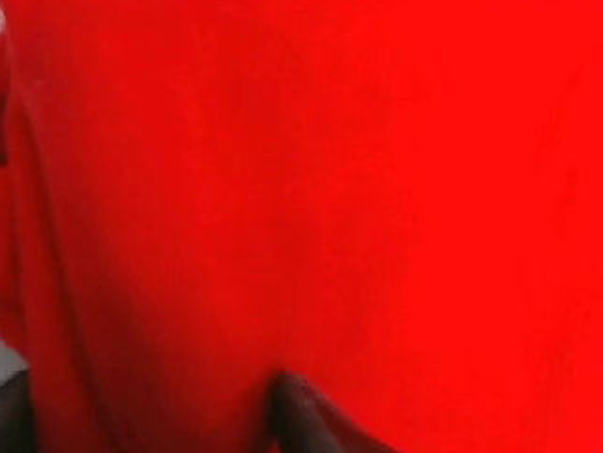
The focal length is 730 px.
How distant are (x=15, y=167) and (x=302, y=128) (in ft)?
0.168

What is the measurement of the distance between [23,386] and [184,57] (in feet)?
0.204

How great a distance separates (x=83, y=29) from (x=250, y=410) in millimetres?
68

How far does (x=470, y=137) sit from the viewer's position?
0.532ft

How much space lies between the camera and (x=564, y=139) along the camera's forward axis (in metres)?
0.182

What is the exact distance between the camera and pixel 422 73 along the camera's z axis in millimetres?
150

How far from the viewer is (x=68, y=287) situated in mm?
112

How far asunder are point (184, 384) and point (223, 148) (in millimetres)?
39

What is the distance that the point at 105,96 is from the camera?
10.5 cm

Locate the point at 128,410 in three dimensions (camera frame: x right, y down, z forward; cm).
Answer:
(-2.8, 3.0, 11.6)

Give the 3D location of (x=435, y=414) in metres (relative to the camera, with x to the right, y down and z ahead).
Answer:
(0.029, 0.042, 0.165)

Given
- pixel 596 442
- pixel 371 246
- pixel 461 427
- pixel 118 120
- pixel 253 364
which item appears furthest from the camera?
pixel 596 442

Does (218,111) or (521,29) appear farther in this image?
(521,29)

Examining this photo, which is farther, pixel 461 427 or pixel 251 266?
pixel 461 427

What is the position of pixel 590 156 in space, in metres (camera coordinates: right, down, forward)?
(0.070, -0.017, 0.190)

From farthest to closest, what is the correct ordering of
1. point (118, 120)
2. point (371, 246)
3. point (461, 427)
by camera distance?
point (461, 427), point (371, 246), point (118, 120)

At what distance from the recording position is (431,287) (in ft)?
0.529

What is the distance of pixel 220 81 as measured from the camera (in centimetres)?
12.1

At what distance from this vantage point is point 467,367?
0.556ft

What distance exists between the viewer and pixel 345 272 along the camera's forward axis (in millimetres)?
145

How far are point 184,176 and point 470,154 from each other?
73mm

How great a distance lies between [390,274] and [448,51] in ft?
0.151

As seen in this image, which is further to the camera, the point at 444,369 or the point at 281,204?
the point at 444,369
